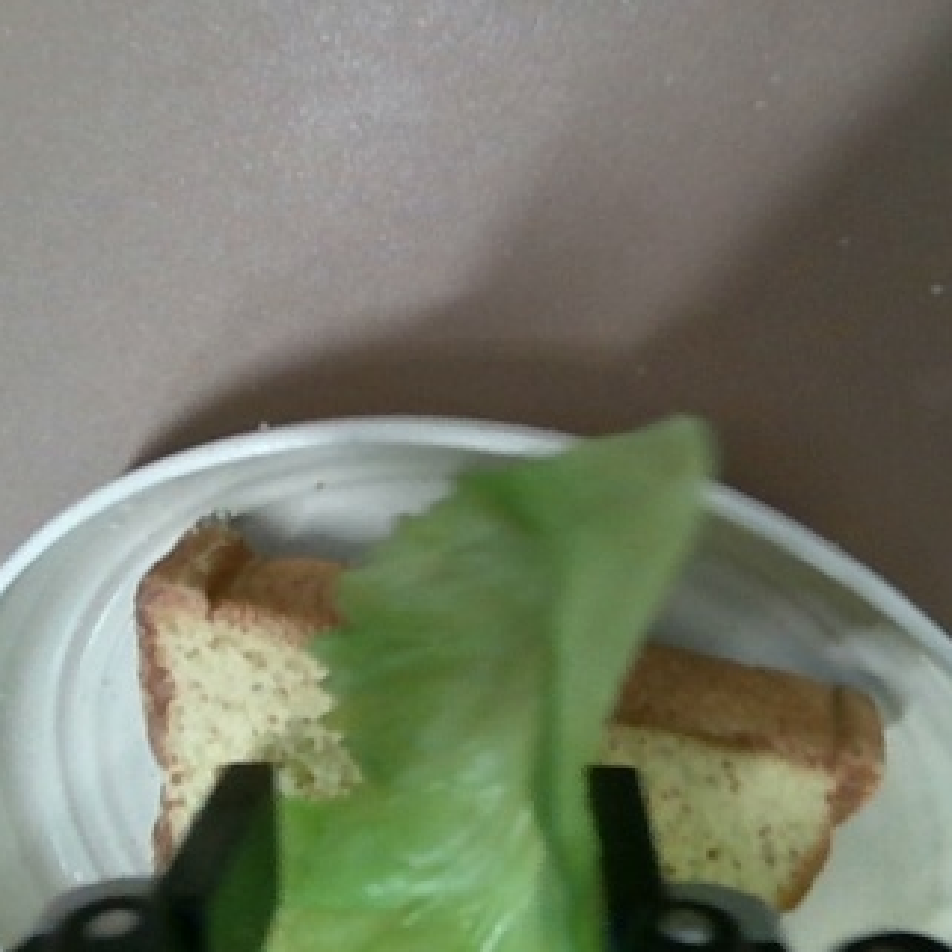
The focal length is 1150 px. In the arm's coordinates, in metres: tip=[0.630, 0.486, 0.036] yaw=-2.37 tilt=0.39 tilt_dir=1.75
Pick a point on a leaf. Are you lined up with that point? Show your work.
Leaf: at (476, 710)
Spot straight below the gripper: (436, 829)
Gap right in the picture ≈ 0.005 m
Gap up in the picture ≈ 0.018 m
Picture right, in the arm's axes = (cos(yaw), sin(yaw)) = (cos(-2.37), sin(-2.37)) = (-0.717, -0.697)
Picture up, in the arm's axes = (-sin(yaw), cos(yaw)) = (0.697, -0.717)
Move = gap right × picture right + gap up × picture up = 0.005 × (-0.717, -0.697) + 0.018 × (0.697, -0.717) = (0.009, -0.016) m
Goal = tip + move = (0.630, 0.486) + (0.009, -0.016) = (0.639, 0.470) m
Length of the move = √(0.009² + (-0.016)²) = 0.018 m
Lined up (within 0.02 m)? 0.018 < 0.02, so yes
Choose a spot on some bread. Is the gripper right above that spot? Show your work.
Bread: at (760, 781)
Spot straight below the gripper: (436, 829)
Gap right in the picture ≈ 0.045 m
Gap up in the picture ≈ 0.002 m
Picture right, in the arm's axes = (cos(yaw), sin(yaw)) = (cos(-2.37), sin(-2.37)) = (-0.717, -0.697)
Picture up, in the arm's axes = (-sin(yaw), cos(yaw)) = (0.697, -0.717)
Move = gap right × picture right + gap up × picture up = 0.045 × (-0.717, -0.697) + 0.002 × (0.697, -0.717) = (-0.031, -0.033) m
Goal = tip + move = (0.630, 0.486) + (-0.031, -0.033) = (0.599, 0.453) m
Length of the move = √((-0.031)² + (-0.033)²) = 0.045 m
Lined up (within 0.02 m)? 0.045 ≥ 0.02, so no
